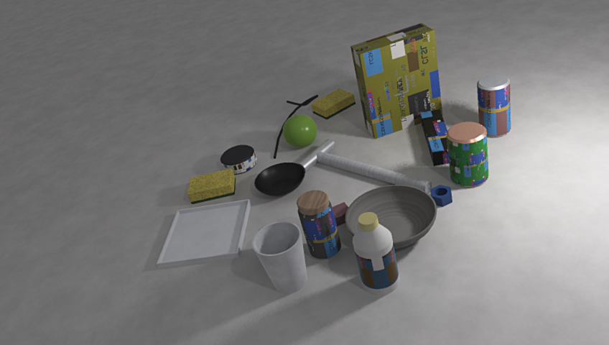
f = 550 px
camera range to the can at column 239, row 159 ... 4 ft
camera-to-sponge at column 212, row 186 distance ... 4 ft
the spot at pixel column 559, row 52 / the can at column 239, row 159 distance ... 3 ft
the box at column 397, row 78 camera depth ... 4 ft
